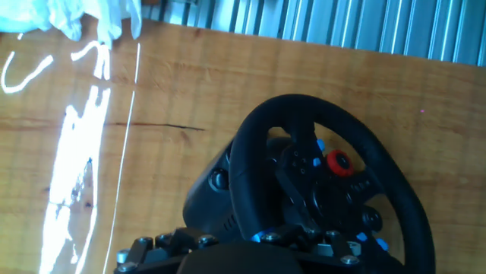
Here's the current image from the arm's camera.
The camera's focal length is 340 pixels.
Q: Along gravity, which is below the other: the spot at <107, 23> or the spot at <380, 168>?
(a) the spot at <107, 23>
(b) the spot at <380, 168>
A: a
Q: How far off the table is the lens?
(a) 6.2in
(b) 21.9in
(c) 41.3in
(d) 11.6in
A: b
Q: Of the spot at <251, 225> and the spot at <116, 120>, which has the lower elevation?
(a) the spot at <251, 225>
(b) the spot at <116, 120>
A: b
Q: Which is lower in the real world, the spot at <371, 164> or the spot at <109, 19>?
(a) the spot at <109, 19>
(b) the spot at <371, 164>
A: a
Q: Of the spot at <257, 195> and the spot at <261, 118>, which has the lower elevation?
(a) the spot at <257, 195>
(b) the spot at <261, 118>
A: b
